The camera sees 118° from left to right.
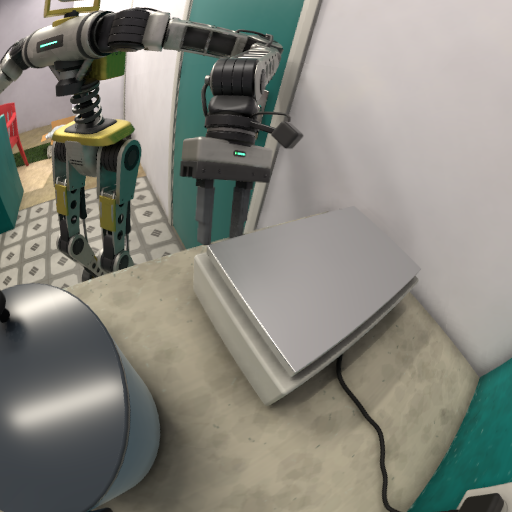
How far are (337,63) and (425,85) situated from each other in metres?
0.191

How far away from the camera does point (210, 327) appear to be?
11.24 inches

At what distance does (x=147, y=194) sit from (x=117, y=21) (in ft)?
5.650

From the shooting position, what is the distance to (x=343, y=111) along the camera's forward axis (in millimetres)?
411

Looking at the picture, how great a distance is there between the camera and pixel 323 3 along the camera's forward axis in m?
0.318

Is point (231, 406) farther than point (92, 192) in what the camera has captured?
No

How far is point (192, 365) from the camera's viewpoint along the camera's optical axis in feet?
0.813

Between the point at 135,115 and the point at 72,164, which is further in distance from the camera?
the point at 135,115

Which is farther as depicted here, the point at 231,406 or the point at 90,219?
the point at 90,219

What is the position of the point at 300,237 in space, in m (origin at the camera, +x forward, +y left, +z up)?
(0.290, -0.053, 0.022)

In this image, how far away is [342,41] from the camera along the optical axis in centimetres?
33.9

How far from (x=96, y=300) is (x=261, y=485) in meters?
0.286

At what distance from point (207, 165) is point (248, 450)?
30.6 centimetres

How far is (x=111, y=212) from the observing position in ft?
2.244

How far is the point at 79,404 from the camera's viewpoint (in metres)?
0.093

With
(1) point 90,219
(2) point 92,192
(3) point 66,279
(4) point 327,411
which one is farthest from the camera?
(2) point 92,192

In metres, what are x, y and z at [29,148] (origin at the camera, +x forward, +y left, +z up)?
(2.142, 3.086, 1.465)

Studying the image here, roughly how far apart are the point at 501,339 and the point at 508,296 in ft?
0.265

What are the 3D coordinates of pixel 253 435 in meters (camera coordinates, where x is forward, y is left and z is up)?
(0.207, 0.003, -0.183)

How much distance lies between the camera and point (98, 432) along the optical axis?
86 millimetres

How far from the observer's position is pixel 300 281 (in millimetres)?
242

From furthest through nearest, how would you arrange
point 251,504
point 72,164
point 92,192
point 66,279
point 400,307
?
point 92,192 > point 66,279 > point 72,164 > point 400,307 > point 251,504

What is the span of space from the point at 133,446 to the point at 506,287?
0.486m
